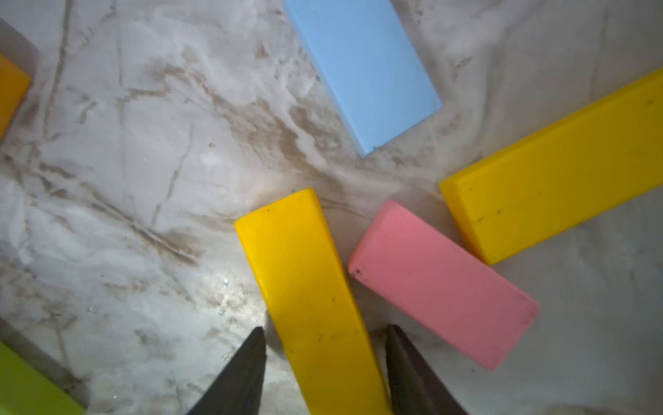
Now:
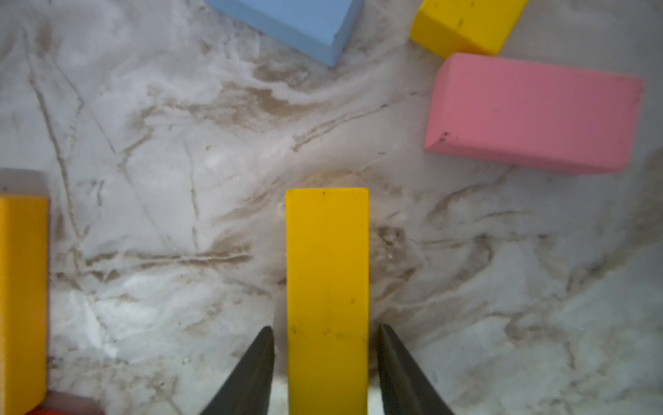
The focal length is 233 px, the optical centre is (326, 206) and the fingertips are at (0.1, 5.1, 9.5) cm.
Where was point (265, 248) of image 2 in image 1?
[212, 266]
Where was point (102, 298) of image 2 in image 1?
[40, 207]
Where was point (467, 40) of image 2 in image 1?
[476, 236]
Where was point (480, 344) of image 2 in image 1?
out of view
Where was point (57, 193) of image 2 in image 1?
[43, 81]
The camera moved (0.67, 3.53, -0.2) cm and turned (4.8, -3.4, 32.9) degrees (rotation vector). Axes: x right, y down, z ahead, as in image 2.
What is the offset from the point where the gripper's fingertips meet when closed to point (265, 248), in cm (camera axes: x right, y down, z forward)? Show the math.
Match in image 1: (212, 266)
Lens distortion: small
With the camera's turn undone = (212, 266) rotated by (-4.8, 3.4, -32.9) degrees = (281, 335)
Parallax in y = 335 - 248 = 87 px
Pixels from centre = 335 - 206 = 129 px
Depth = (focal length * move down - pixels from centre * move ahead) / parallax = (233 * 3.53 - 129 * (-0.2)) / 87 = (822.49 - (-25.8)) / 87 = 848.29 / 87 = 9.8 cm
Right of the camera = (x - centre x) * depth / focal length = (265 - 326) * 9.8 / 233 = -2.6 cm
Down from the camera = (y - centre y) * depth / focal length = (248 - 206) * 9.8 / 233 = 1.8 cm
From the fingertips = (right, down, depth) - fingertips = (-2.6, 1.8, 9.8) - (0.1, 5.1, 9.5) = (-2.7, -3.3, 0.3) cm
If I closed now, would that point be between the fingertips? no
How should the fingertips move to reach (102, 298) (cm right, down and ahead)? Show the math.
Match in image 1: (40, 207)
Lens distortion: small, but non-square pixels can throw off triangulation
Depth ≈ 10.7 cm
Right of the camera ≈ -10.3 cm
Down from the camera ≈ 4.0 cm
From the fingertips = (right, down, depth) - fingertips = (-10.3, 4.0, 10.7) - (0.1, 5.1, 9.5) = (-10.4, -1.1, 1.2) cm
If I closed now, would that point be between the fingertips? no
